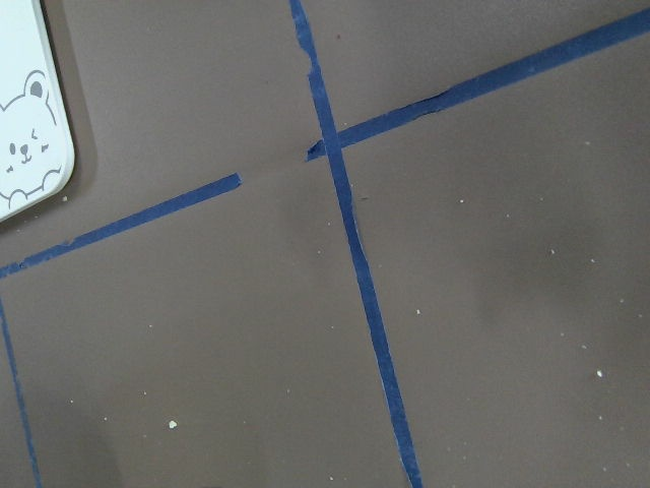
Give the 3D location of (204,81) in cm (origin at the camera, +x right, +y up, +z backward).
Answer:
(-8.3, 11.0, -32.1)

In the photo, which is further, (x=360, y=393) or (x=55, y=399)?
(x=55, y=399)

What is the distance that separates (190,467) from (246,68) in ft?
0.960

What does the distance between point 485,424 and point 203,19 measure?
12.08 inches

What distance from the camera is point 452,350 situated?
25.5 cm

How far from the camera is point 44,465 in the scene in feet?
1.474

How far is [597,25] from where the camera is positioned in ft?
0.697

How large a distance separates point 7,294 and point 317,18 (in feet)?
1.307

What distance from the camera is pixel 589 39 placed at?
214mm

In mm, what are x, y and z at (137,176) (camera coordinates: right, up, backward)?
(-144, 50, -359)

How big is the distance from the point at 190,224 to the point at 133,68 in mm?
127

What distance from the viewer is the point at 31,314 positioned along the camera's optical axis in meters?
0.440

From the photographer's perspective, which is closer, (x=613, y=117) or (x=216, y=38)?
(x=613, y=117)

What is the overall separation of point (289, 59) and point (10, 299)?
14.56 inches

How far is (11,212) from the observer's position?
419 millimetres

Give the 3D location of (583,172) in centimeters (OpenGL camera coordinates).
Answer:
(12.0, 3.3, -22.0)

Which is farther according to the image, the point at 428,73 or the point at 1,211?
the point at 1,211

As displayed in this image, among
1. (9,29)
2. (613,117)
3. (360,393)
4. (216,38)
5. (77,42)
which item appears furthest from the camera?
(9,29)

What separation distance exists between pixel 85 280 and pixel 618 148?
39.2 centimetres

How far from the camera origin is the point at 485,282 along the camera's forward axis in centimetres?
24.5

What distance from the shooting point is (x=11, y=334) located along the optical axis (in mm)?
459

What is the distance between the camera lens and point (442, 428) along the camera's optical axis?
0.261 meters

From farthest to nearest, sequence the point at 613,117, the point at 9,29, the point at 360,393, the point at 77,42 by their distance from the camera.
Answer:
1. the point at 9,29
2. the point at 77,42
3. the point at 360,393
4. the point at 613,117
